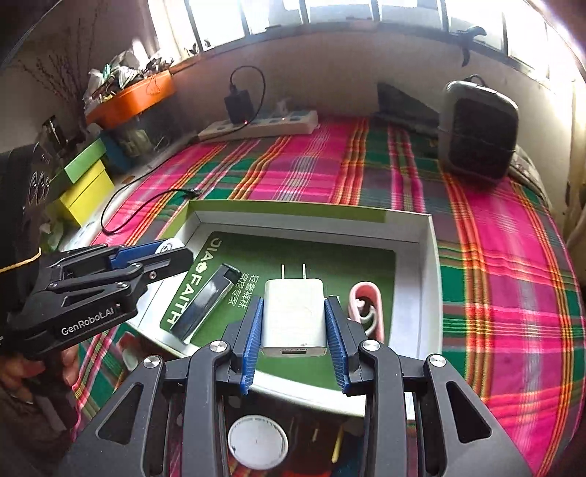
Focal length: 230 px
Which piece, right or left, would the pink clip land in if the picture were sliced top to bottom at a point between the pink clip and the dark lighter?
=> right
To guard the pink clip against a sideways collision with the dark lighter, on which side of the pink clip should a bumper go, right or left?
=> left
Which of the dark lighter or the white wall charger could a straight wire from the camera reach using the shorter length?
=> the white wall charger
If the rule is 'grab the dark lighter unless it is farther from the camera than the white wall charger', should the dark lighter be grabbed?
=> no
To set a sponge in the same half of the image as the part of the open green-lined box at (x=429, y=257), should the robot put it in the left or right half?
=> right
